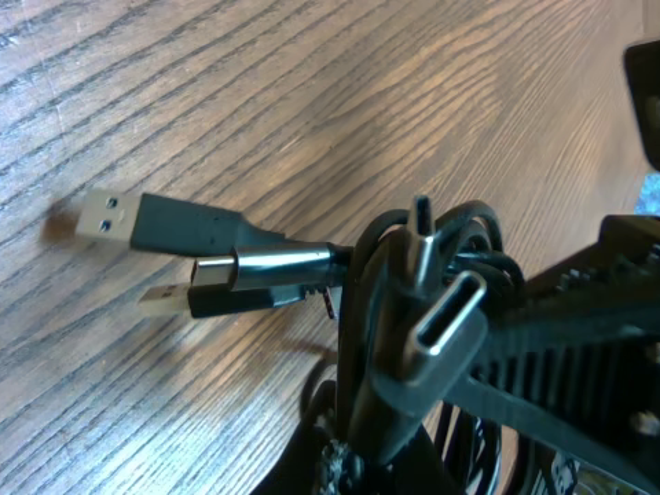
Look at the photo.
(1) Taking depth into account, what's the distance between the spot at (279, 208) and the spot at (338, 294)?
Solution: 5.1 cm.
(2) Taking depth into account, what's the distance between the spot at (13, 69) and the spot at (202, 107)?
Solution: 5.3 cm.
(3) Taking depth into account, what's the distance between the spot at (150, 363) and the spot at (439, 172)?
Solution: 19.1 cm.
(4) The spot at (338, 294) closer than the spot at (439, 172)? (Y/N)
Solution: Y.
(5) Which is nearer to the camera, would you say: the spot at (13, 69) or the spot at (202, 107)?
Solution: The spot at (13, 69).
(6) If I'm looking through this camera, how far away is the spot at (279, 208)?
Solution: 18.6 cm.
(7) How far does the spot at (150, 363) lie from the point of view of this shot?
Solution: 15.4 cm.
